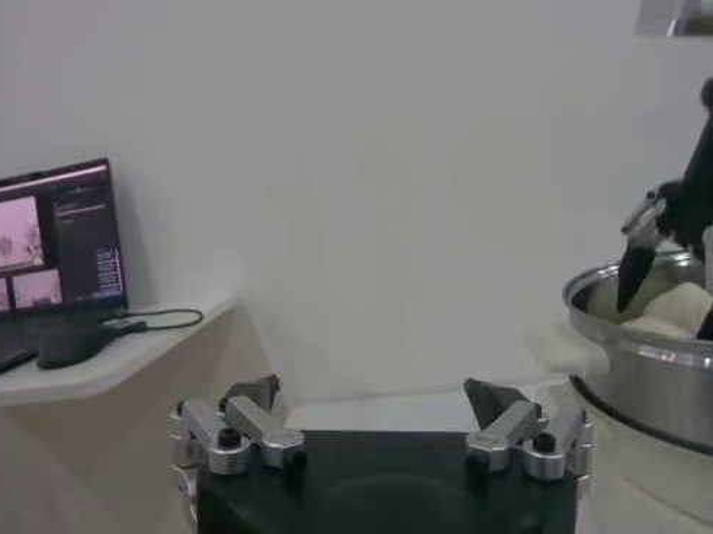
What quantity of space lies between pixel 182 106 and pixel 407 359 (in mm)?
552

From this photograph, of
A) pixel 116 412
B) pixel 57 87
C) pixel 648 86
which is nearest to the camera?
pixel 648 86

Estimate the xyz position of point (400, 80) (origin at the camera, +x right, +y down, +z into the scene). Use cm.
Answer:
(6.5, -27.9, 71.6)

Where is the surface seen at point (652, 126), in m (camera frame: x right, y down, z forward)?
(0.416, -0.196, 0.667)

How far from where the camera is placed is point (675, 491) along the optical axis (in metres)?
0.324

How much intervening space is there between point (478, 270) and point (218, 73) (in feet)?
1.693

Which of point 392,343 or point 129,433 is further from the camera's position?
point 129,433

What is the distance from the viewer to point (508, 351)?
2.451ft

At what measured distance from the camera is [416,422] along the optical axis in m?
0.688

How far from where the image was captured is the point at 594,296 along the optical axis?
1.545 ft

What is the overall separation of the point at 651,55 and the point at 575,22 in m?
0.113

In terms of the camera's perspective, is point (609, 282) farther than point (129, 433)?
No

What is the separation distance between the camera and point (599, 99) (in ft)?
2.212

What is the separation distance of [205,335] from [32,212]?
14.36 inches

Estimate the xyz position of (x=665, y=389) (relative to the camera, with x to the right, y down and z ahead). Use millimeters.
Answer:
(200, 79, 307)

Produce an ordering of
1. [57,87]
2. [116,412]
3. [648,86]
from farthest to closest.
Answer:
1. [116,412]
2. [57,87]
3. [648,86]

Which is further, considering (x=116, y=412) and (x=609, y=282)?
(x=116, y=412)

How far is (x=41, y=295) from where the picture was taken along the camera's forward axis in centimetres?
81.5

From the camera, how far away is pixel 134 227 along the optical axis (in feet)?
2.703

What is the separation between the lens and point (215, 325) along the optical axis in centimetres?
82.5

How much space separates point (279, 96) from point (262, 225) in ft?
0.675

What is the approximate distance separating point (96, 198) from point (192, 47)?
29.4 centimetres

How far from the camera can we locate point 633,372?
12.75 inches
